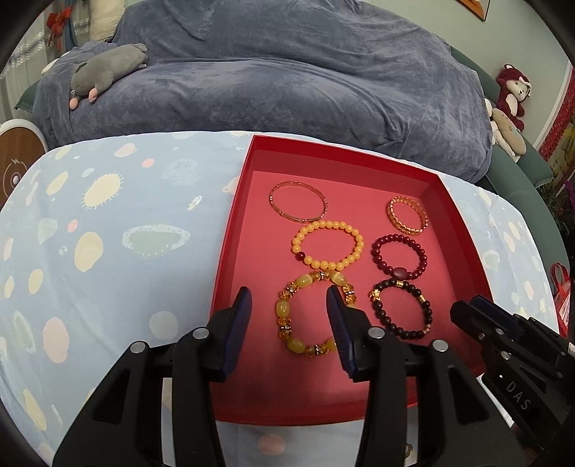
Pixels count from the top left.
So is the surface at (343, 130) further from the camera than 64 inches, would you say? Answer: no
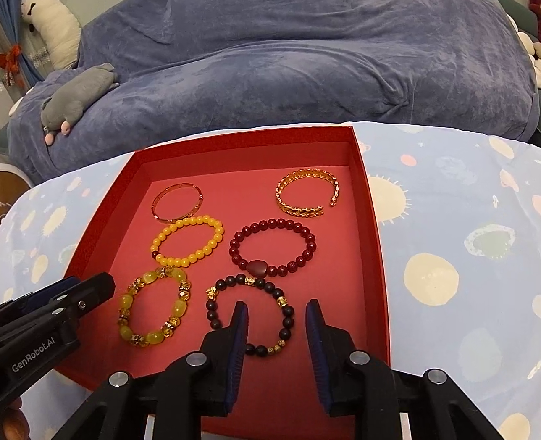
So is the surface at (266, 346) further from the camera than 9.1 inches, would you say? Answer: no
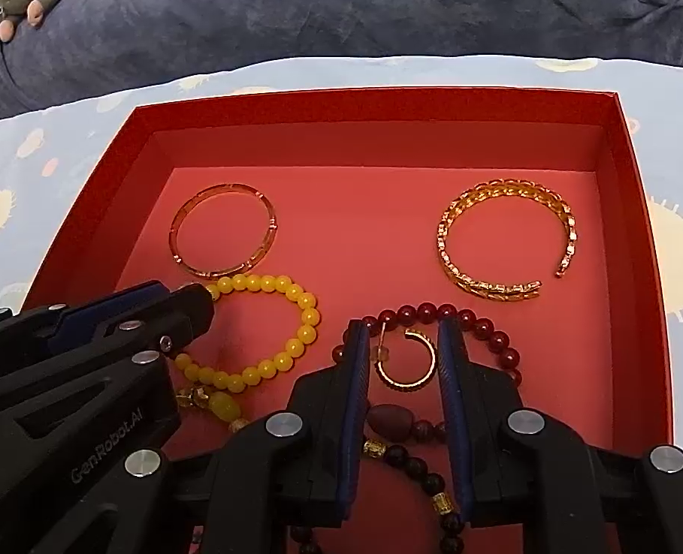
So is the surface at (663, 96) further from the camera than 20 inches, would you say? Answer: no
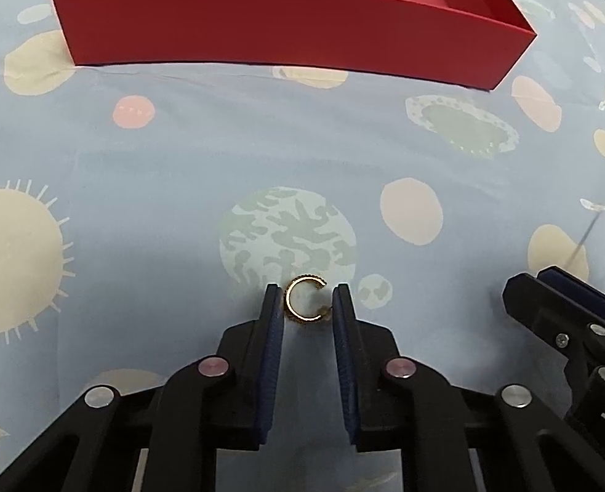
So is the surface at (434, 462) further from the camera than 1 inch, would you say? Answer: yes
